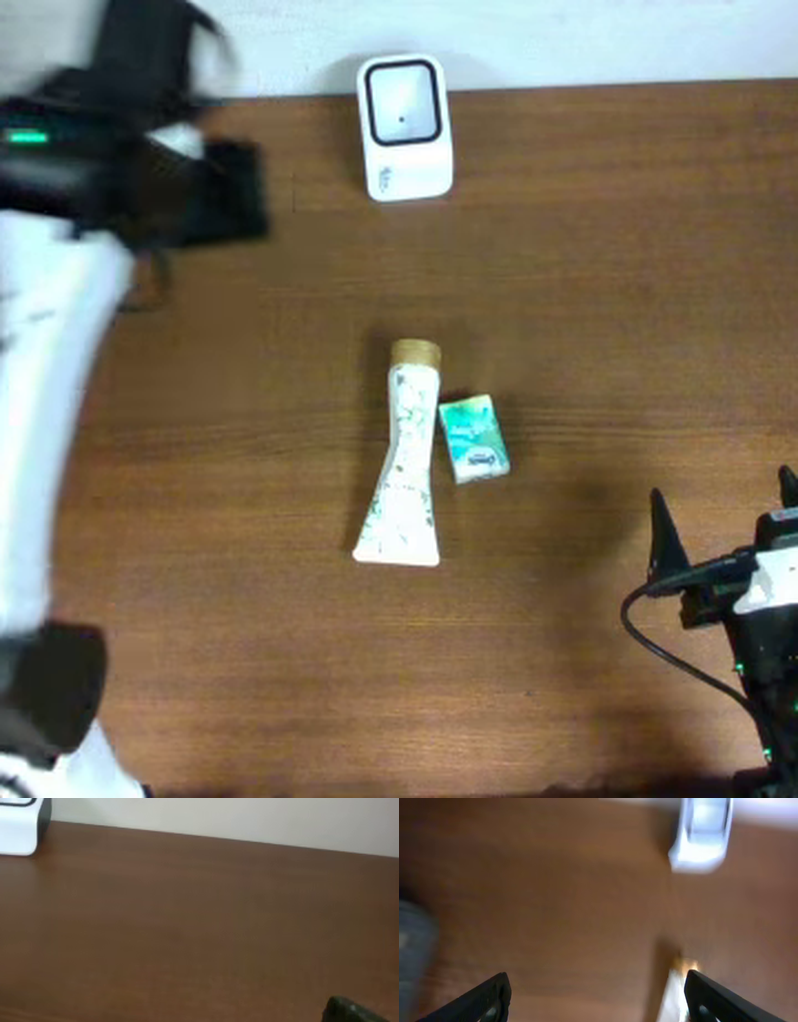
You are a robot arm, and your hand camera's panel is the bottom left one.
Q: How far from the camera would you say the spot at x=173, y=803 is in meters? Round it. Reply in plain English.
A: In camera coordinates, the spot at x=173, y=803 has a depth of 0.60 m.
Q: I want to know how far the spot at x=51, y=1007 is from the camera. [meters] Round it. Reply in plain English.
A: The spot at x=51, y=1007 has a depth from the camera of 0.30 m.
Q: So how far away from us is the spot at x=258, y=943 in this picture in meters? Round it. Reply in plain English.
A: From the viewpoint of this photo, the spot at x=258, y=943 is 0.42 m away.
Q: how far apart the spot at x=173, y=803 and the spot at x=14, y=938
[meters] Round it. Reply in plain English.
A: The real-world distance between the spot at x=173, y=803 and the spot at x=14, y=938 is approximately 0.34 m.
